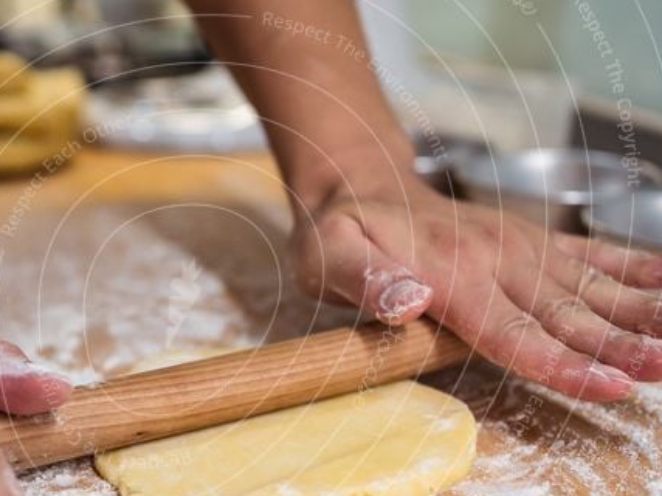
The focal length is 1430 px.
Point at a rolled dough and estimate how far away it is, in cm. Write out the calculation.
Pixel: (303, 462)
Opposite edges: (120, 490), (473, 437)
Size in pixels = √((473 − 120)² + (490 − 437)²) = 357 px
Physical size ≈ 15.1 cm
Depth = focal length × physical size / size in pixels = 1430 × 15.1 / 357 = 60.5 cm
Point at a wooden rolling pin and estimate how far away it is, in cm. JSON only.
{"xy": [185, 400], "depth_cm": 62.0}
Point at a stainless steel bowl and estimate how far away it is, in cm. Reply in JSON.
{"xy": [554, 183], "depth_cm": 89.7}
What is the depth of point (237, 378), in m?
0.630
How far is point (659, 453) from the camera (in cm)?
62.4
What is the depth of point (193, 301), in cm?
80.9
